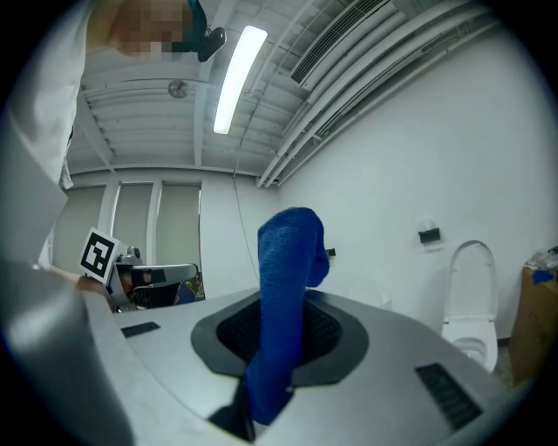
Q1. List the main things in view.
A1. A blue cloth, a grey table, a white toilet, a cardboard box, a black-and-white square marker on a device, a person and a ceiling light are in view.

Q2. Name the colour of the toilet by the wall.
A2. White

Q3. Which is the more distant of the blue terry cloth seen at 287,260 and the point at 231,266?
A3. point at 231,266

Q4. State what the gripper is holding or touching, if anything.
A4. The gripper is holding a blue cloth.

